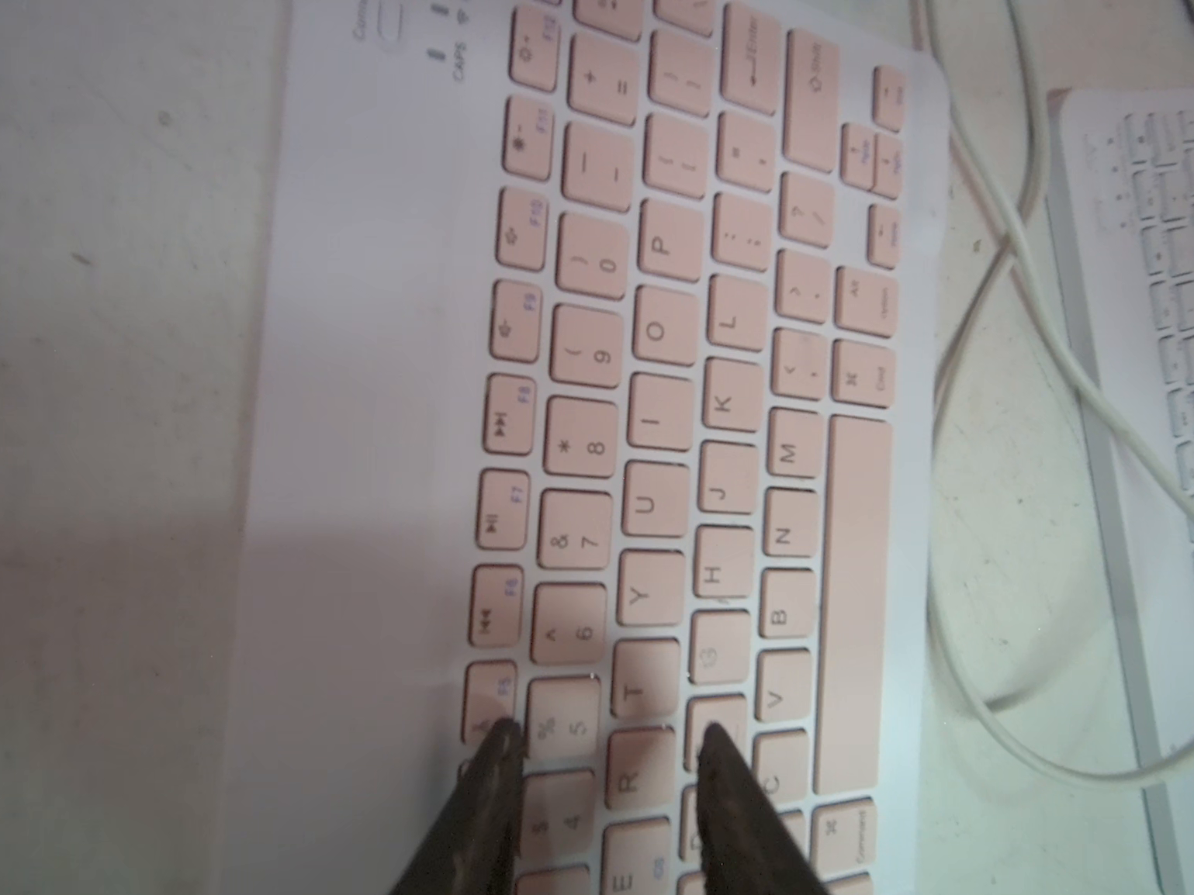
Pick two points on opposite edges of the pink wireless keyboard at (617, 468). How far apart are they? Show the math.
Physical span ≈ 13.9 cm
Opposite edges: (254, 454), (928, 480)
Apparent span = √((928 - 254)² + (480 - 454)²) = 675 px
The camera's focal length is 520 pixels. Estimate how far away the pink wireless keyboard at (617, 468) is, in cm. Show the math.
Distance from the camera = focal length · physical span / apparent span = 520 · 13.9 / 675 = 10.7 cm
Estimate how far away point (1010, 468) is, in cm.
13.4
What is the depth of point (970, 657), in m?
0.13
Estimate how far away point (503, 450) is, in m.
0.09
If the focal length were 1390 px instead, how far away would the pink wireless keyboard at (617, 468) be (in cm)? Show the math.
Distance from the camera = focal length · physical span / apparent span = 1390 · 13.9 / 675 = 28.6 cm
